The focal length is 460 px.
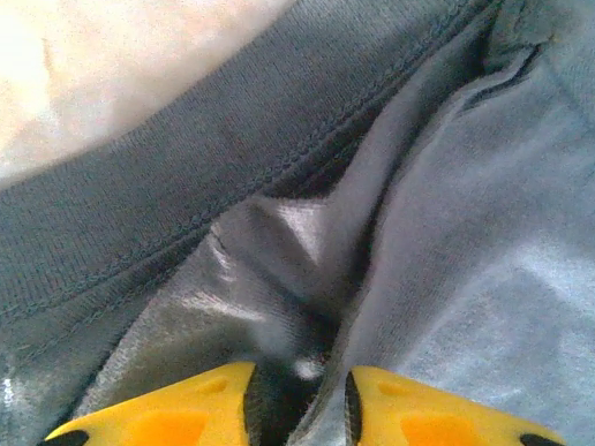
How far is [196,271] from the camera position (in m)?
0.079

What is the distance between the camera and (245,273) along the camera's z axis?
81mm

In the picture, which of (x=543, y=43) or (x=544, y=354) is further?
(x=544, y=354)

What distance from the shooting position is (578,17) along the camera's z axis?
81 mm

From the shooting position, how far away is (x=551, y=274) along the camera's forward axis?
114 millimetres

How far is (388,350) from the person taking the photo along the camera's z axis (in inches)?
3.78

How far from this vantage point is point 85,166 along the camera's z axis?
0.285 feet

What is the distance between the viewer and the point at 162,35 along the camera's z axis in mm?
85

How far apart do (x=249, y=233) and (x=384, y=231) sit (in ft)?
0.085

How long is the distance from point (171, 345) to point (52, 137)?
0.150 feet

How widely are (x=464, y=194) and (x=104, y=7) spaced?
0.078m

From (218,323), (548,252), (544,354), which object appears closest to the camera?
(218,323)

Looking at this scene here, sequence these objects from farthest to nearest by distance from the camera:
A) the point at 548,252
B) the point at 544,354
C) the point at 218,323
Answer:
the point at 544,354, the point at 548,252, the point at 218,323

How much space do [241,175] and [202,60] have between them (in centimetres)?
2.4

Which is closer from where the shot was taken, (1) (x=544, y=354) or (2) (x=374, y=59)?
(2) (x=374, y=59)

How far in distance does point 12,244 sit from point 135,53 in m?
0.042

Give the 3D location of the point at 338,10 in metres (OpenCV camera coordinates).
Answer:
(0.008, -0.040, 0.086)

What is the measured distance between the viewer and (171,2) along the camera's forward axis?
83mm

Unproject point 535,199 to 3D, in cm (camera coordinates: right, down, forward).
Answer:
(5.4, -0.5, 10.2)

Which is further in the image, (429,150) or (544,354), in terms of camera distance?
(544,354)

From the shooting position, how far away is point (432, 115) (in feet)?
0.289

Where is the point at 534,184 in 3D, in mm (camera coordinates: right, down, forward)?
(53, -9, 101)

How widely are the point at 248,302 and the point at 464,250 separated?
4.9 centimetres
